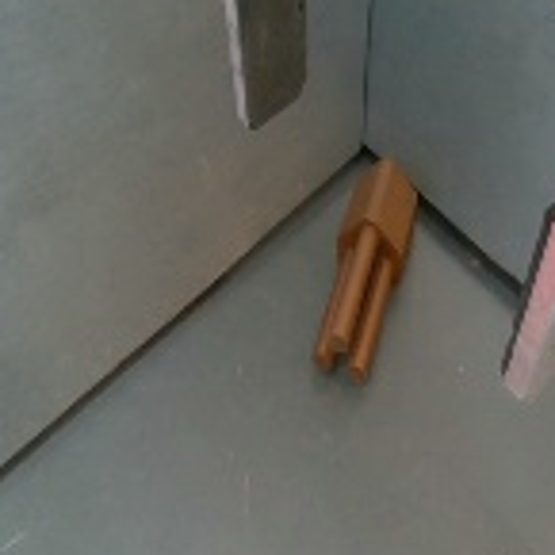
Need to know if the point at (354,55) is further from the camera than the point at (537,491). (Y/N)
Y
What's the range from the camera to the point at (369,533) (inches)?
11.3
What is the distance between the point at (537,491) and the point at (354,55), measured point to point (inches)?
9.4
